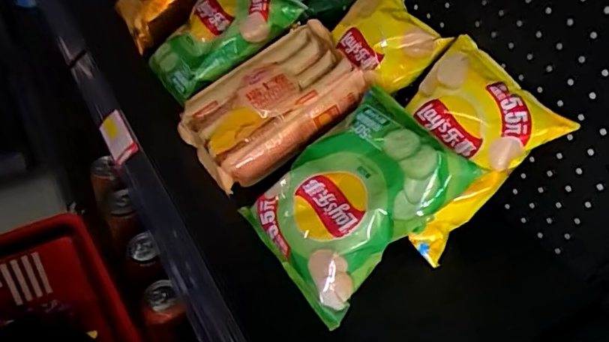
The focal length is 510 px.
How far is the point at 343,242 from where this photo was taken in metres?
0.47

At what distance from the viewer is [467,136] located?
519 millimetres

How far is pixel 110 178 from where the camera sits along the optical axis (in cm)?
90.2

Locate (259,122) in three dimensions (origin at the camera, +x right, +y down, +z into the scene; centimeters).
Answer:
(-5.2, -5.6, 58.8)

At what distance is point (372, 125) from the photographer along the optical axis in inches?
20.41

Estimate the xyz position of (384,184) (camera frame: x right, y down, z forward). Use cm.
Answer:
(7.5, 1.3, 47.9)

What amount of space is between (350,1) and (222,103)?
0.750 feet

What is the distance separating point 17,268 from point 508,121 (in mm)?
702

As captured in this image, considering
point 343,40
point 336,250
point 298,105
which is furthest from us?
point 343,40

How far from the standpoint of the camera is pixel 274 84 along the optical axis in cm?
60.3

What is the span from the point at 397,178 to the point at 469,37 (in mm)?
213

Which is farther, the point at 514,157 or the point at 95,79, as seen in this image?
the point at 95,79

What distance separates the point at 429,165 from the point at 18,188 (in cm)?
92.8

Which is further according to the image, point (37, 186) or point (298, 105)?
point (37, 186)

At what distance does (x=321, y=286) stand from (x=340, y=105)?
0.21m

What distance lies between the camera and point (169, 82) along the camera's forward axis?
0.69 metres

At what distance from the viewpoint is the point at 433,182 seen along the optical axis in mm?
481

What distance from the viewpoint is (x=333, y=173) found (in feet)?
1.71

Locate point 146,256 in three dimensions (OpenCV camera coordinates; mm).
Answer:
(-241, 130, 778)

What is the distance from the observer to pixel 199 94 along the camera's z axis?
63.7 cm

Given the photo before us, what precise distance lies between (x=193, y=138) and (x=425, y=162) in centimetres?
30.1

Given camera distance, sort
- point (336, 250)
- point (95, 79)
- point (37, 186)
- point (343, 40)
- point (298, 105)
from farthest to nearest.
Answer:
point (37, 186)
point (95, 79)
point (343, 40)
point (298, 105)
point (336, 250)

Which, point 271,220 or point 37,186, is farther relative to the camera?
point 37,186
